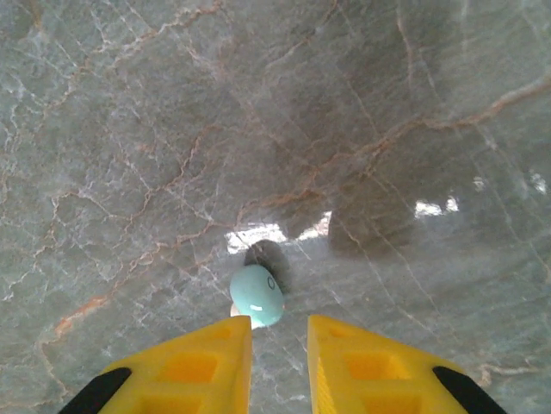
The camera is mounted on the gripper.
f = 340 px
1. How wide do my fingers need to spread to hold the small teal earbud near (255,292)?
1.5 centimeters
